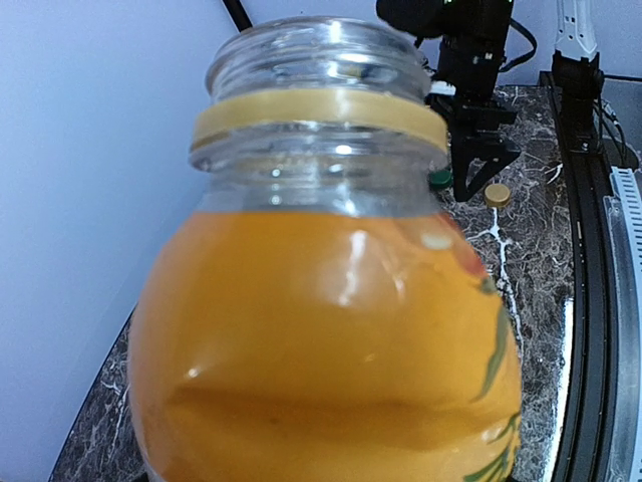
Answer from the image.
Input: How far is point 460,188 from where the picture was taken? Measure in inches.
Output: 11.7 in
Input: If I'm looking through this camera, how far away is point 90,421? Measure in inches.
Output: 18.4 in
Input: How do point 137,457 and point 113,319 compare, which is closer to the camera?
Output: Point 137,457
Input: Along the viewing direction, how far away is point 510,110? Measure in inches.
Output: 10.0 in
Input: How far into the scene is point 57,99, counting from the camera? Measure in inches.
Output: 17.9 in
